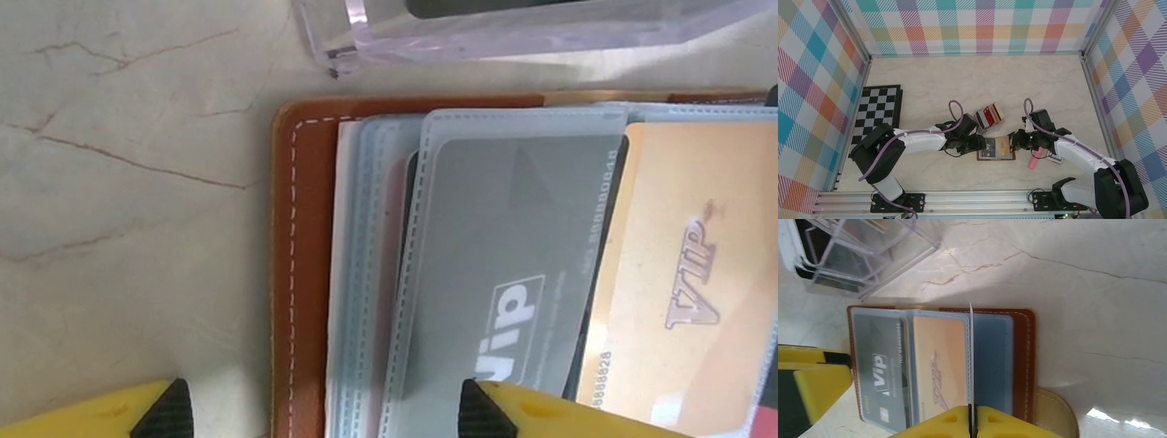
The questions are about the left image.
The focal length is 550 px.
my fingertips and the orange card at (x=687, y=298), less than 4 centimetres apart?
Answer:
no
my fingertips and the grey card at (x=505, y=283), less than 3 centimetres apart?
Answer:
no
